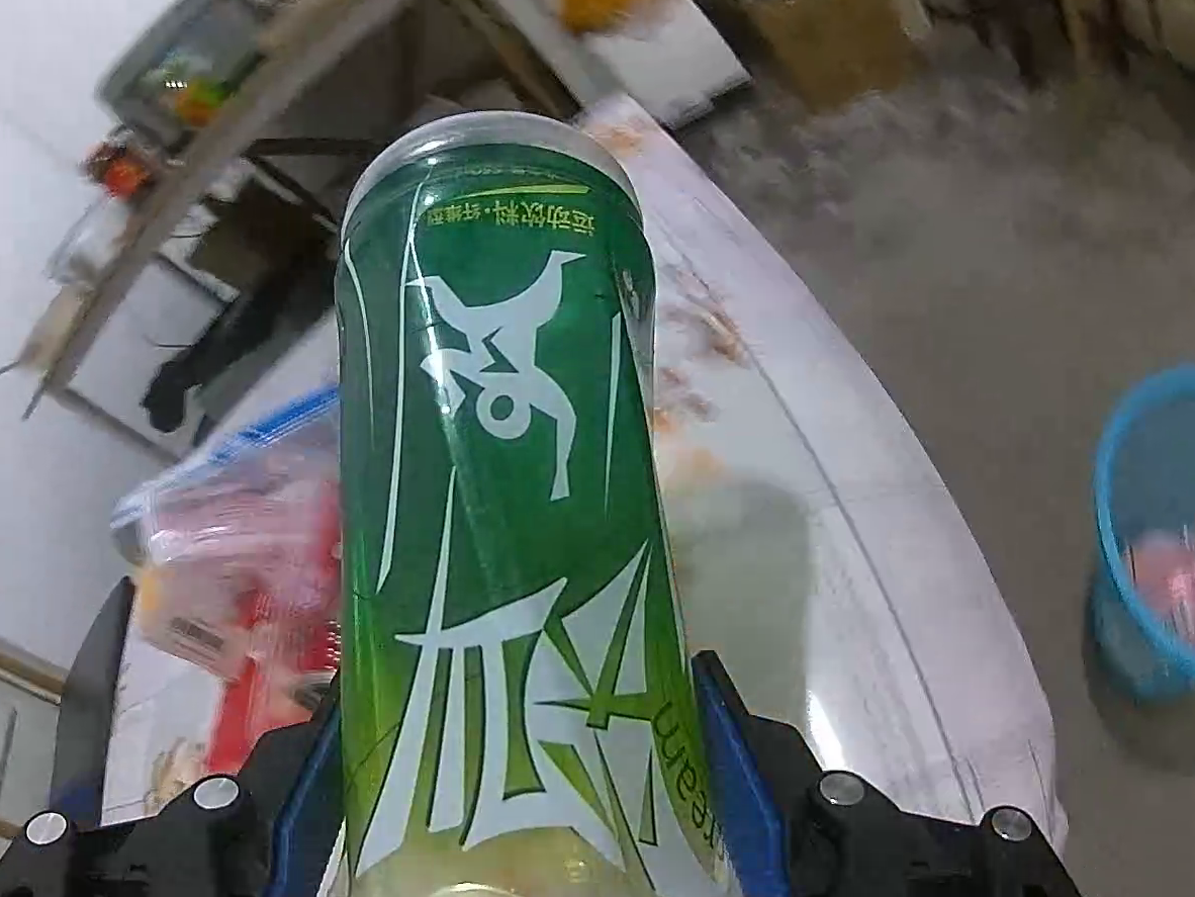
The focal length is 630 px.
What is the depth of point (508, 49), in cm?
115.9
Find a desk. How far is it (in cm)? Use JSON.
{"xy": [886, 659], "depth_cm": 15.4}
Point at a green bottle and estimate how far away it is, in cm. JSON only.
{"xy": [501, 508], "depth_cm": 9.4}
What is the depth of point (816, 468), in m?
0.20
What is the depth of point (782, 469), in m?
0.20
